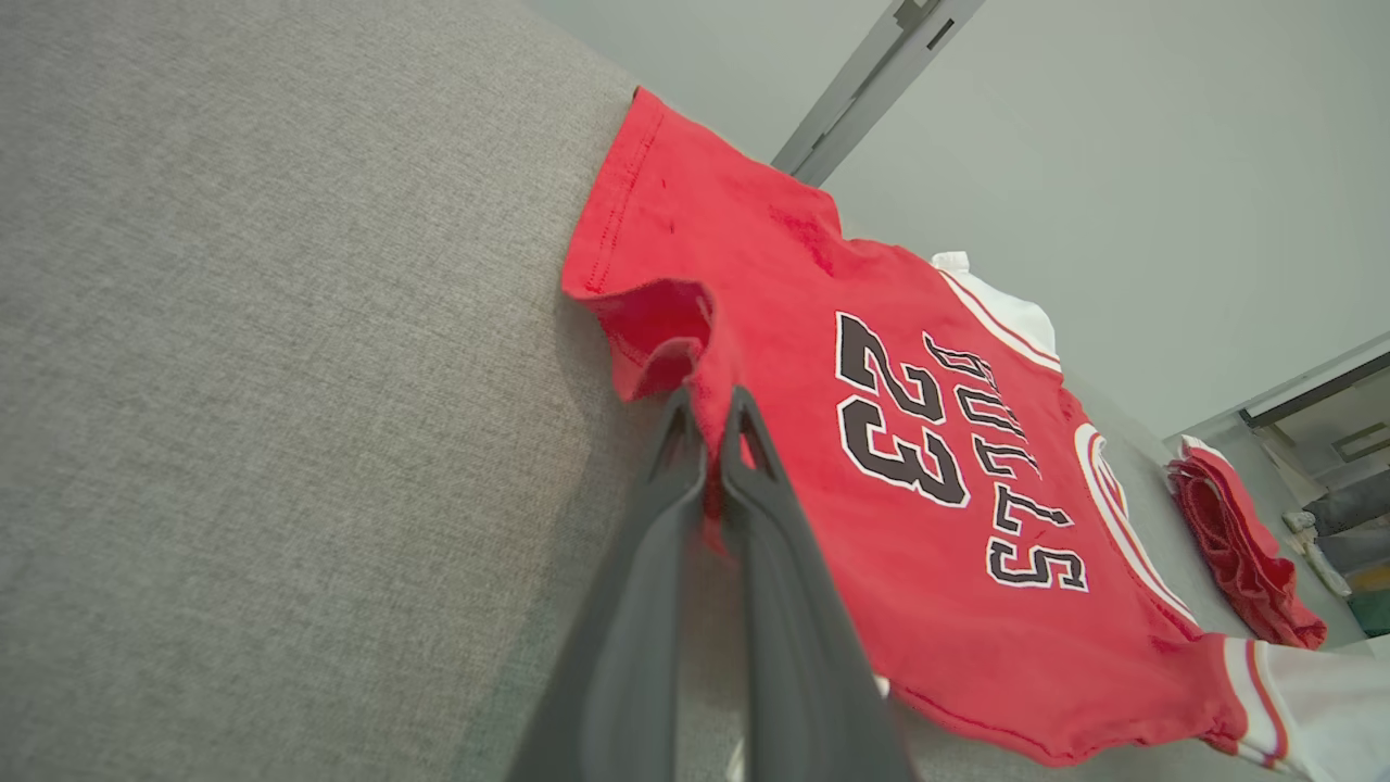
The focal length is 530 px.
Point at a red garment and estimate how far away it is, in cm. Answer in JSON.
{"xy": [1256, 577], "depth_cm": 37.3}
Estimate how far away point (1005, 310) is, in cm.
42.2
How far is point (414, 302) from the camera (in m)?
0.169
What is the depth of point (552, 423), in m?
0.172
